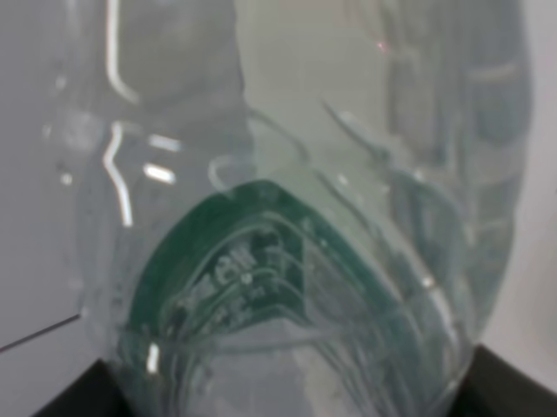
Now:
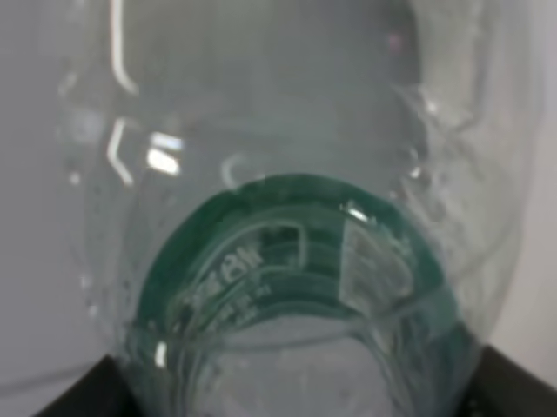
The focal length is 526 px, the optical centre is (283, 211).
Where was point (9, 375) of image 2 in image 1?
[8, 323]
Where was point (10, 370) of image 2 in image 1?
[9, 318]
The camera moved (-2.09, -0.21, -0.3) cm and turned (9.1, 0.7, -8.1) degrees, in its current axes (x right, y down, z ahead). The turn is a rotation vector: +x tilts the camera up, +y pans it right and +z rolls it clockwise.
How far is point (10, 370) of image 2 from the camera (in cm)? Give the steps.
Match in image 1: (9, 318)
Lens distortion: small
With the camera's turn undone = (9, 318) rotated by (-9.1, -0.7, 8.1) degrees = (-30, 366)
Shift in x = -30 - 10 = -40 px
Pixels from centre = -30 - 283 = -313 px
Depth = (focal length × move right - pixels from centre × move ahead) / shift = (526 × (-2.09) - (-313) × (-0.3)) / (-40) = (-1099.34 - 93.9) / (-40) = -1193.24 / (-40) = 29.8 cm
